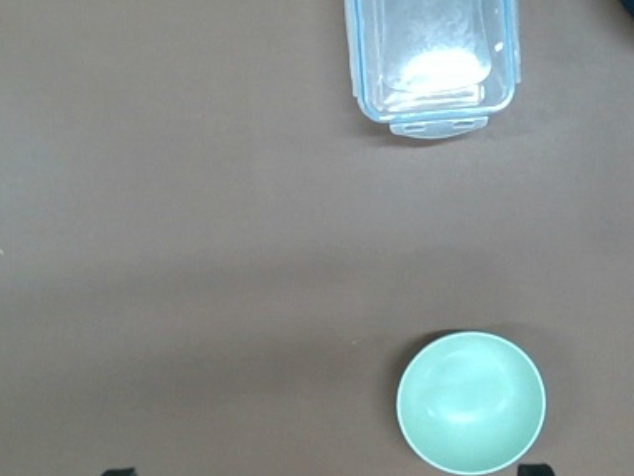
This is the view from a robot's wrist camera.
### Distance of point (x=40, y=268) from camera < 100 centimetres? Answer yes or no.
Yes.

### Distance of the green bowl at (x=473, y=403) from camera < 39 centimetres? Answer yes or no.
No.

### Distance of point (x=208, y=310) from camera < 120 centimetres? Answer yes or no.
Yes.

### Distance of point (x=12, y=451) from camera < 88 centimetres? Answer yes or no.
Yes.

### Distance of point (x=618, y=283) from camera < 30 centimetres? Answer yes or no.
No.

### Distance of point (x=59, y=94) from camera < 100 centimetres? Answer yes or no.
Yes.

